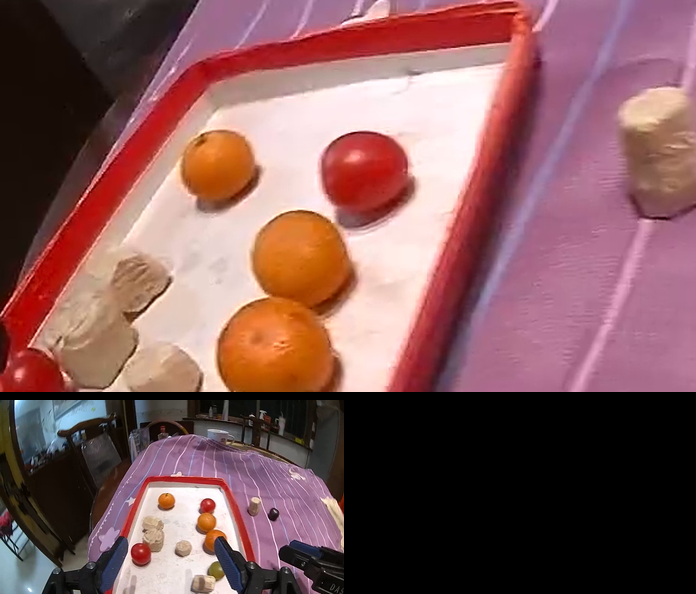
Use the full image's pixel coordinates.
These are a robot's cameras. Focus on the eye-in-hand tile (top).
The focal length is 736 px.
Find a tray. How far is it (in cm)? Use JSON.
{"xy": [469, 220], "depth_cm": 22.3}
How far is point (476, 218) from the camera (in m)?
0.23
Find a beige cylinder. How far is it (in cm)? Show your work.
Pixel: (666, 154)
Edge pixels: (651, 88), (672, 218)
Span in pixels = √((672 − 651)² + (218 − 88)²) = 132 px
True span ≈ 4.1 cm
Distance = focal length × true span ÷ span in pixels = 736 × 4.1 ÷ 132 = 22.9 cm
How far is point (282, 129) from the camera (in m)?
0.36
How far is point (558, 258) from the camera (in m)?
0.23
